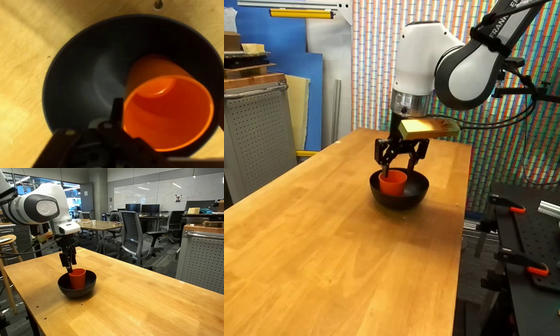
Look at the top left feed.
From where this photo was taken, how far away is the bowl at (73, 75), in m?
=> Maybe 0.235 metres.
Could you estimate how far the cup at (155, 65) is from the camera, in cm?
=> It's about 19.7 centimetres away.
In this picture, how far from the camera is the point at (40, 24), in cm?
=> About 24.3 centimetres.
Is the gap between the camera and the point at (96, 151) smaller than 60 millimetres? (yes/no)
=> No.
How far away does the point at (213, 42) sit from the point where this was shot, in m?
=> About 0.242 metres.
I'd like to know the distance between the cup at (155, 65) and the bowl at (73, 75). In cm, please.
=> Just about 8.8 centimetres.
